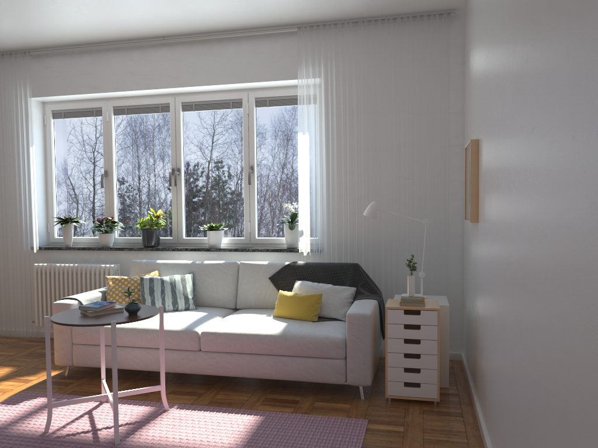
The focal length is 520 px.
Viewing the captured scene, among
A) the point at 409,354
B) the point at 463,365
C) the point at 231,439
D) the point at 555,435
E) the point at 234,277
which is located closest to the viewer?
the point at 555,435

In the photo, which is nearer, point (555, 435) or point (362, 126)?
point (555, 435)

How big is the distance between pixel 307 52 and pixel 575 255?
369 cm

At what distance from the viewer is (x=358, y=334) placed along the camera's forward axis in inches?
135

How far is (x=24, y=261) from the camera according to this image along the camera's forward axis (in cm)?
525

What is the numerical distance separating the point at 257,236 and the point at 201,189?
0.74 m

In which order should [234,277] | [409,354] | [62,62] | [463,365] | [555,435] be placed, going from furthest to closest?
[62,62] > [234,277] > [463,365] > [409,354] > [555,435]

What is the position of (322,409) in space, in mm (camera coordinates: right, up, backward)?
(152, -1139, -3333)

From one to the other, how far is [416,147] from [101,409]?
10.2ft

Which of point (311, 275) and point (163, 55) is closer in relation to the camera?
point (311, 275)

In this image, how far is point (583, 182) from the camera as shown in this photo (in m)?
1.15

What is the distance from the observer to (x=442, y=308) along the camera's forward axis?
12.1 feet

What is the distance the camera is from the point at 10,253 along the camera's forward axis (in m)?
5.30

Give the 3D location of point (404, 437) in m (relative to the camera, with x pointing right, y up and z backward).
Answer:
(0.60, -1.15, -2.92)

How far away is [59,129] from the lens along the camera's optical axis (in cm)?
548

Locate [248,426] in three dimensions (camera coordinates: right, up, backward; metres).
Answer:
(-0.30, -1.15, -3.06)

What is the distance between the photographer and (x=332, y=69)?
14.6ft

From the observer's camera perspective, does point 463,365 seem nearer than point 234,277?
Yes

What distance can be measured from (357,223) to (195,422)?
84.6 inches

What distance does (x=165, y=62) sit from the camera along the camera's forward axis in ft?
16.0

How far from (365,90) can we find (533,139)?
2.87 metres

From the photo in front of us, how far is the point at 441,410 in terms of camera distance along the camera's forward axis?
130 inches

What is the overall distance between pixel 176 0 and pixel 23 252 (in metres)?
3.01
